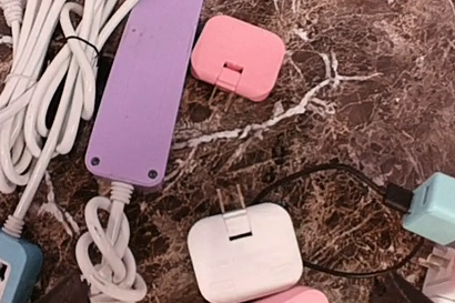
Q: If a spotlight sweeping sideways lit the white adapter @ (x=244, y=251) first and then the teal plug @ (x=452, y=212), which way was it moving, right or left?
A: Right
Q: If air were blown at the teal plug @ (x=452, y=212) from the outside inward toward the photo's middle, which way would the teal plug @ (x=452, y=212) be pushed, right or left?
A: Left
